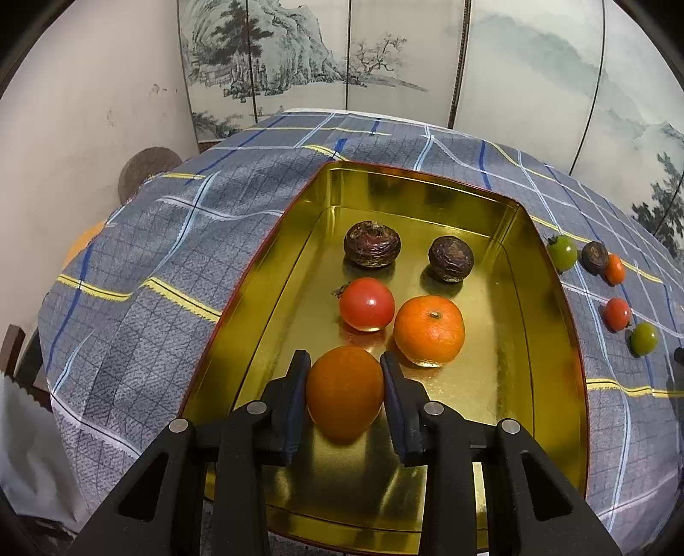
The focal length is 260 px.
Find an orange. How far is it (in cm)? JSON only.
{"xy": [344, 391], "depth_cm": 9.0}
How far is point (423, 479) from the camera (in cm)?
10.3
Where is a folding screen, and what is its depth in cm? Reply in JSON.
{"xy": [299, 64], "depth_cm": 84.3}
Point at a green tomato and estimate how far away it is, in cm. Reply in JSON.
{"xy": [563, 252], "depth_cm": 18.1}
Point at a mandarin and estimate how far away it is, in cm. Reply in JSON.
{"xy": [428, 330], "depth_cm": 12.4}
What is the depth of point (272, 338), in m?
0.153
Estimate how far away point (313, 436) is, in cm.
11.8
